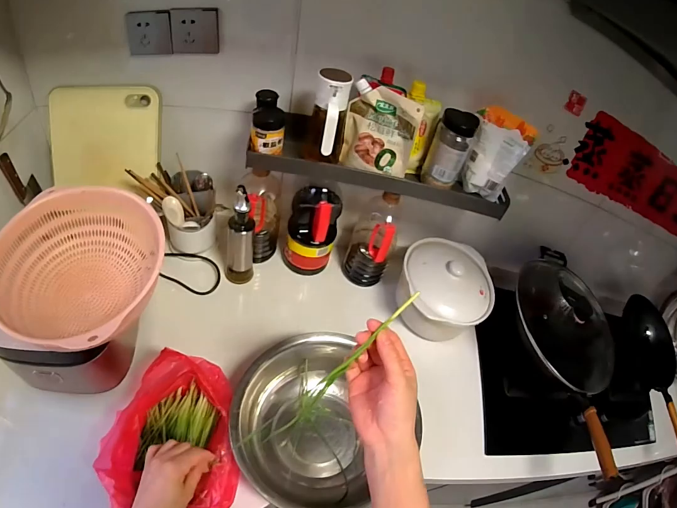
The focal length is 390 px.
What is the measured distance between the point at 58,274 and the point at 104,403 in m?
0.27

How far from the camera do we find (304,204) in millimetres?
768

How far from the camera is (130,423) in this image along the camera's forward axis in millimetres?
541

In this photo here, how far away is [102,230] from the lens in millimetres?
496

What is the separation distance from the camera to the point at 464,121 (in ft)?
2.05

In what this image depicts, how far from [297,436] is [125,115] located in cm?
69.7

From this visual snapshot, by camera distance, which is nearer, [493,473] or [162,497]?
[162,497]

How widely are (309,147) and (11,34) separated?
0.68 m

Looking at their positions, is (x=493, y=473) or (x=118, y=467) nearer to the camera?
(x=118, y=467)

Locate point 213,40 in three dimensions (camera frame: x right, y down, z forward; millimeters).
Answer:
(-192, -379, 580)

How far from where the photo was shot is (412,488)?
350 millimetres

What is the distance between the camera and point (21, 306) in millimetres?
421

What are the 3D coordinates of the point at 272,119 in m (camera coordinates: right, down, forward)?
(-0.100, -0.224, 0.612)

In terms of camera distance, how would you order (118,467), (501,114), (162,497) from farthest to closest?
1. (501,114)
2. (118,467)
3. (162,497)

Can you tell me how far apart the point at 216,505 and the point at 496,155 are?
0.75 m

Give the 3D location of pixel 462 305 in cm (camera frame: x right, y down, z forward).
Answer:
(25.7, 9.7, 75.9)

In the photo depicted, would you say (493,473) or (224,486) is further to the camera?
(493,473)

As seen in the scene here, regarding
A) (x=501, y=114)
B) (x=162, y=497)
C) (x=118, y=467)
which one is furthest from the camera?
(x=501, y=114)

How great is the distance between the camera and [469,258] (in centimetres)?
83.2

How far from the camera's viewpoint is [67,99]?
1.995ft

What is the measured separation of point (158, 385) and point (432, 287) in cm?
53.8

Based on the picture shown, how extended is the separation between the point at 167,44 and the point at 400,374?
2.112 ft

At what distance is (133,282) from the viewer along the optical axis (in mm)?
510
